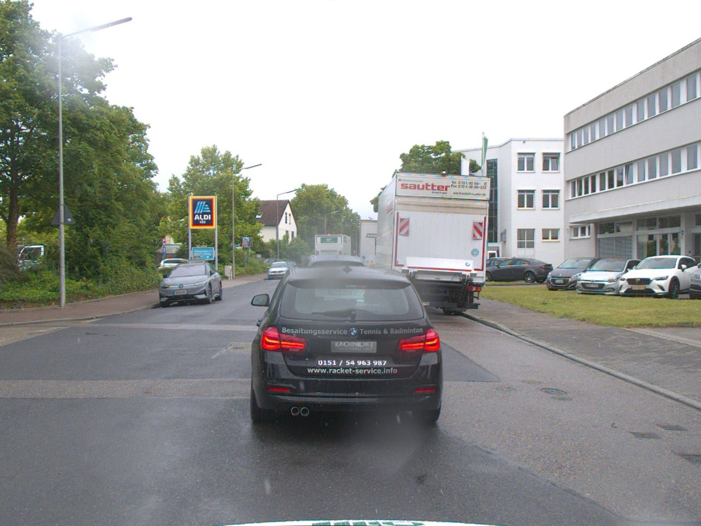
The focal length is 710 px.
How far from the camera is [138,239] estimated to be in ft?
117

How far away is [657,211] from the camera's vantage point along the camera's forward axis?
39543 millimetres

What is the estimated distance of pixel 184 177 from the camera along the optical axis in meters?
65.5

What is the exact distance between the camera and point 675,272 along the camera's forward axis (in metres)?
24.3

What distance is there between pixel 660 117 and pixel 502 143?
32401 mm

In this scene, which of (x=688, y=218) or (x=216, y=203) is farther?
(x=216, y=203)

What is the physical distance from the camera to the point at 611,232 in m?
49.6

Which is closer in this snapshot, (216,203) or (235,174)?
(216,203)

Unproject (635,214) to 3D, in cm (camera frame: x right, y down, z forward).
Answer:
(1693, -276, 4261)

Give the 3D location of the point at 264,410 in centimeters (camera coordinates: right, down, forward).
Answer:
(-70, 115, 578)

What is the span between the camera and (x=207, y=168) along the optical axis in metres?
65.9

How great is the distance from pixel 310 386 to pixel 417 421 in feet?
3.08

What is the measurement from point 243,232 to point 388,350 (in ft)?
202

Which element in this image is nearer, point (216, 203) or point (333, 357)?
point (333, 357)

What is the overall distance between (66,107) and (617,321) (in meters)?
20.4

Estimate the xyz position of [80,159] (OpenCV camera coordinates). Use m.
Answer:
(-9.20, -3.37, 23.84)

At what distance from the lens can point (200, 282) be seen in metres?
25.8

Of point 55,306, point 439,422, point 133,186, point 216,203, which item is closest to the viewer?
point 439,422

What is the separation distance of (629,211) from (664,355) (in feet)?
108

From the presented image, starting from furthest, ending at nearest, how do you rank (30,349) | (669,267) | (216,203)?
(216,203) > (669,267) > (30,349)

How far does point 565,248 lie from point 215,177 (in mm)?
31740

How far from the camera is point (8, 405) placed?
7.52 m

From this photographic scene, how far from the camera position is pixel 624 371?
34.8 ft
